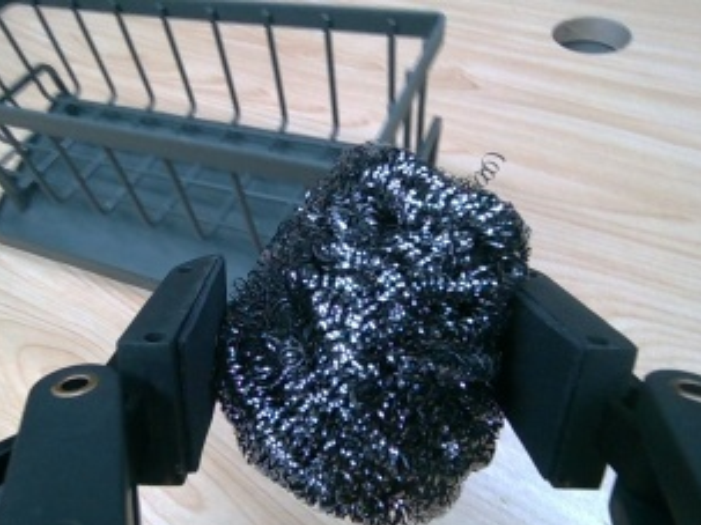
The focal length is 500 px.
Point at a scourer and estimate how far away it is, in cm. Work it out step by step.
Position in the image: (369, 306)
Opposite edges: (339, 514), (400, 151)
Size in pixels = √((400 - 339)² + (514 - 151)²) = 368 px
Real size ≈ 6.1 cm
Distance from the camera = focal length · real size / size in pixels = 500 · 6.1 / 368 = 8.3 cm
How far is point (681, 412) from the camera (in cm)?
6.1
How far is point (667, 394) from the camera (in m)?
0.06
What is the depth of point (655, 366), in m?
0.20
